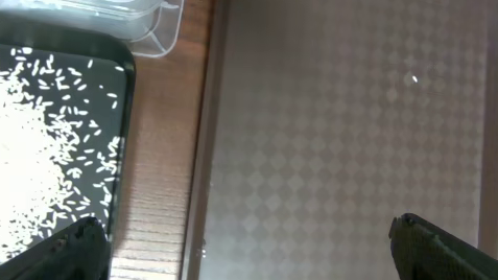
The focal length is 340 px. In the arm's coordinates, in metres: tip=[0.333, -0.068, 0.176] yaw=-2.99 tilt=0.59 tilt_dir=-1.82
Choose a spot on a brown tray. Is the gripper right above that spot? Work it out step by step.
Brown tray: pixel (353, 134)
Spot straight below the gripper: (186, 173)
Error right in the image ≈ 0.149 m
Error up in the image ≈ 0.034 m
Image right, in the arm's axes = (cos(yaw), sin(yaw)) = (cos(-2.99), sin(-2.99)) = (-0.989, -0.151)
Image up, in the arm's axes = (-sin(yaw), cos(yaw)) = (0.151, -0.989)
Move = error right * image right + error up * image up = 0.149 * (-0.989, -0.151) + 0.034 * (0.151, -0.989) = (-0.142, -0.056) m
New position = tip + move = (0.333, -0.068) + (-0.142, -0.056) = (0.191, -0.124) m
Distance to move = sqrt((-0.142)^2 + (-0.056)^2) = 0.153 m
Lined up (within 0.02 m)? 0.153 >= 0.02, so no
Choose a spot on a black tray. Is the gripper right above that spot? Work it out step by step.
Black tray: pixel (74, 46)
Spot straight below the gripper: (186, 173)
Error right in the image ≈ -0.085 m
Error up in the image ≈ 0.096 m
Image right, in the arm's axes = (cos(yaw), sin(yaw)) = (cos(-2.99), sin(-2.99)) = (-0.989, -0.151)
Image up, in the arm's axes = (-sin(yaw), cos(yaw)) = (0.151, -0.989)
Move = error right * image right + error up * image up = -0.085 * (-0.989, -0.151) + 0.096 * (0.151, -0.989) = (0.099, -0.082) m
New position = tip + move = (0.333, -0.068) + (0.099, -0.082) = (0.432, -0.150) m
Distance to move = sqrt(0.099^2 + (-0.082)^2) = 0.129 m
Lined up (within 0.02 m)? 0.129 >= 0.02, so no
